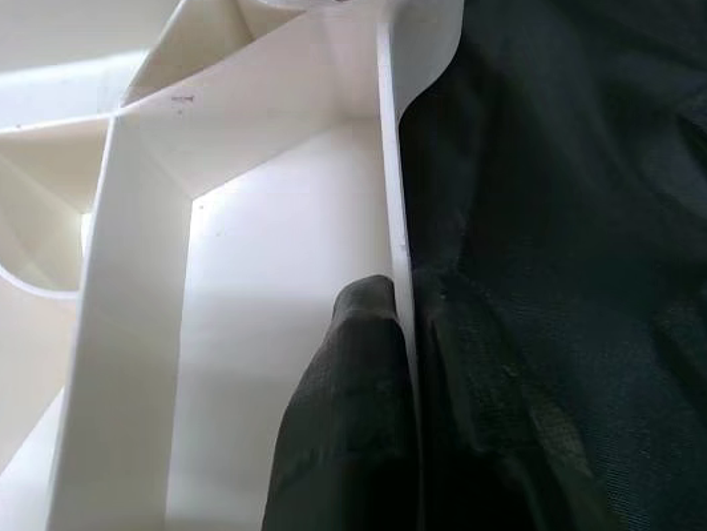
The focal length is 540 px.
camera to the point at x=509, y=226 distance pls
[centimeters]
12.0 centimeters
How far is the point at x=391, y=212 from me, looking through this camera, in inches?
3.5 inches
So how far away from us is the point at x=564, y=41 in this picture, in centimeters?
13.8 centimeters
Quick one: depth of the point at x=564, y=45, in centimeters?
13.7 centimeters
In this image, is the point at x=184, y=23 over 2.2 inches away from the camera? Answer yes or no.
yes
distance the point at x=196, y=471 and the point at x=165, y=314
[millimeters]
35 millimeters
